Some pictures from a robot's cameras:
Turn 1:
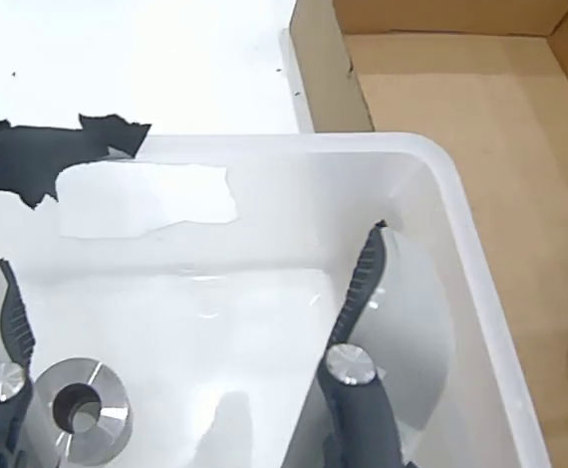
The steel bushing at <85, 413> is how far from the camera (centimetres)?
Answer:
17.1
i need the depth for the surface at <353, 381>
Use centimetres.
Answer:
8.8
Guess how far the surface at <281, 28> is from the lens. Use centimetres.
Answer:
35.7
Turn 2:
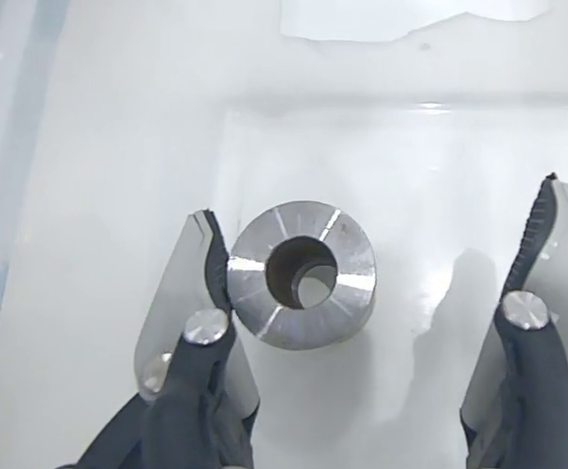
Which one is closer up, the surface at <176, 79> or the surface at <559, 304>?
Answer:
surface at <559, 304>
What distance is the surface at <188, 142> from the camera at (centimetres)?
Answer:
18.6
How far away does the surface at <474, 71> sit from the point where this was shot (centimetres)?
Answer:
15.0
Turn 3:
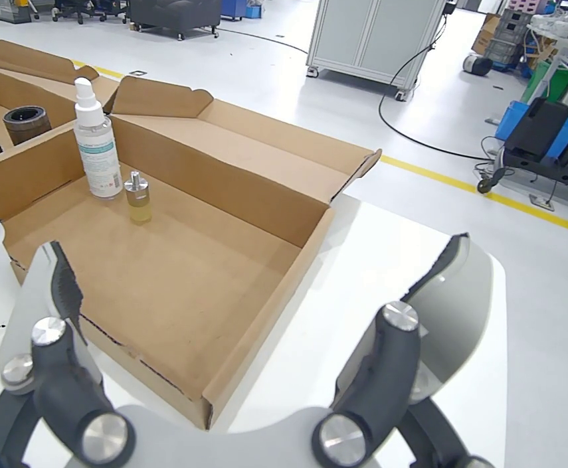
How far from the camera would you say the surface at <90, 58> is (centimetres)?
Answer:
251.3
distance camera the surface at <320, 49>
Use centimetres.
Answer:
284.1
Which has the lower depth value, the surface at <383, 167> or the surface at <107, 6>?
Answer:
surface at <383, 167>
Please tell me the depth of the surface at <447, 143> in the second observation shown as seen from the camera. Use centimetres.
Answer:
16.7
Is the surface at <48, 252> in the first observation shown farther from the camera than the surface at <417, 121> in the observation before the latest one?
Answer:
Yes.
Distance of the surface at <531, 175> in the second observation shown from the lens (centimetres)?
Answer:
15.7
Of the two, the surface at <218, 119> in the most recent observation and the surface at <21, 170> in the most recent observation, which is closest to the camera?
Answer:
surface at <21, 170> in the most recent observation
